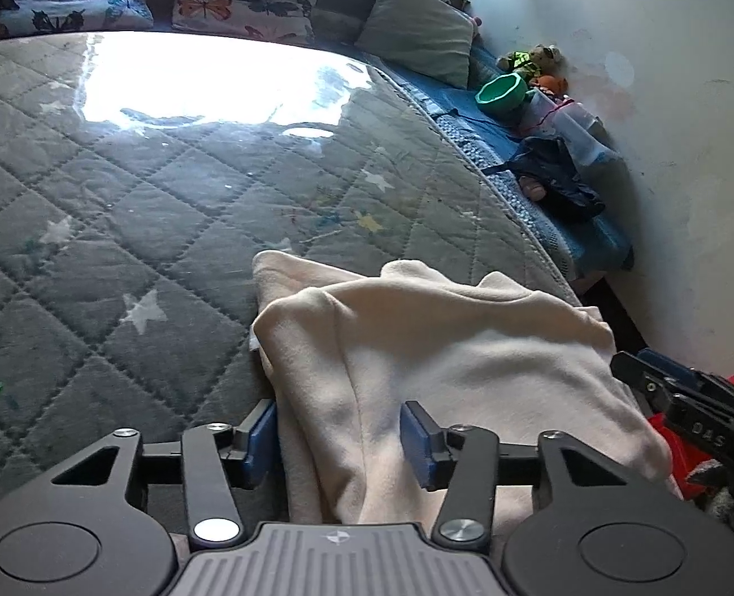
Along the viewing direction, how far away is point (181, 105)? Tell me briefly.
It's about 0.289 m away.
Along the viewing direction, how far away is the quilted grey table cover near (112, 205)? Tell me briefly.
It's about 0.201 m away.
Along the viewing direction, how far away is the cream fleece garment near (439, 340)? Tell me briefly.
It's about 0.209 m away.
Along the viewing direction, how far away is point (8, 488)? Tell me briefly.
It's about 0.099 m away.
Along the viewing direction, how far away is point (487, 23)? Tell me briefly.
It's about 2.023 m away.
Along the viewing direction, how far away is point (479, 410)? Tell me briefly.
It's about 0.196 m away.
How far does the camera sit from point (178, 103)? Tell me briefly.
It's roughly 0.289 m from the lens.
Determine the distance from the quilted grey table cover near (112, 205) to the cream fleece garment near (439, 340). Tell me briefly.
Approximately 0.195 m.
